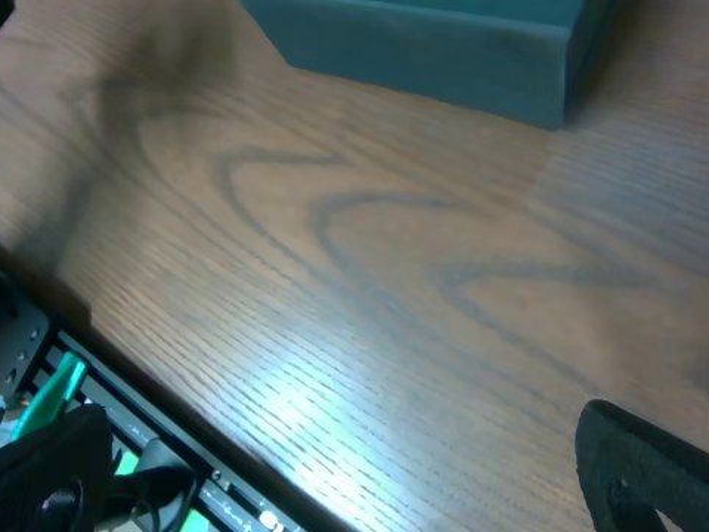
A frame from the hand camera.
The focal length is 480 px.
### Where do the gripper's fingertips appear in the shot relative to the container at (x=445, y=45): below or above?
Below.

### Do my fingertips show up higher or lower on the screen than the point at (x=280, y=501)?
Higher.

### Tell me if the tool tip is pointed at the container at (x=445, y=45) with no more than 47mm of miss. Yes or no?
No.

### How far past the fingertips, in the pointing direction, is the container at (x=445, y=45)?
19.9cm.

